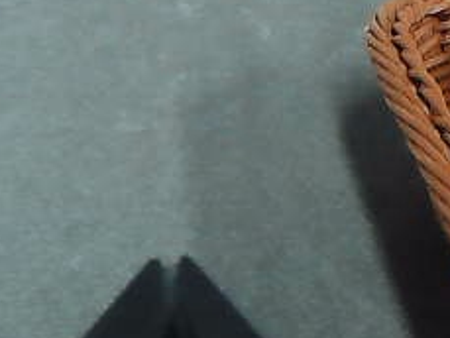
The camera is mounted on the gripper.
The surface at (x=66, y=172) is 0.0 centimeters above the tabletop.
